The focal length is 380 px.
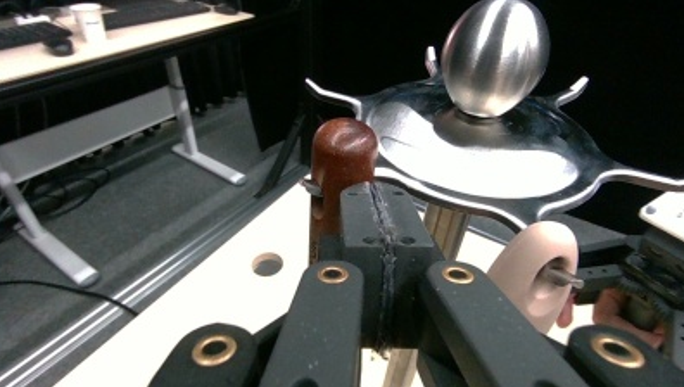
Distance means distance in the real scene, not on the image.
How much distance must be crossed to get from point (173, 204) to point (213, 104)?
1.011 metres

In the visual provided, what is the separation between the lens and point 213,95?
243.9 cm

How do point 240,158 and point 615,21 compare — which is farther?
point 240,158

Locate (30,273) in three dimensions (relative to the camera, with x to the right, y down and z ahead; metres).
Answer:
(-1.149, 0.297, 1.364)

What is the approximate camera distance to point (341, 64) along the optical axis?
171.7 cm

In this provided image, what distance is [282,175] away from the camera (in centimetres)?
190.1

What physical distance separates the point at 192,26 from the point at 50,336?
1.107 metres

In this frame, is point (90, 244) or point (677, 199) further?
point (90, 244)

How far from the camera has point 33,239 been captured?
144.6 cm

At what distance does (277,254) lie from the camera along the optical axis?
60.4 centimetres

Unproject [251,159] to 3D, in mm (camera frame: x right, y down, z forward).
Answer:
(-487, -181, 2015)

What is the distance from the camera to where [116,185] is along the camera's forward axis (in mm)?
1782

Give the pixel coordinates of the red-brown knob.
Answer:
(342,152)

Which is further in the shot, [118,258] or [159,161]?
[159,161]

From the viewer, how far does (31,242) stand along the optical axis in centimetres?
144.6

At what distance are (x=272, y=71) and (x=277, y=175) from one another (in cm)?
47.5

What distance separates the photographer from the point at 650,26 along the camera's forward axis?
1031 millimetres

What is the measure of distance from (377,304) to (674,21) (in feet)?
4.447
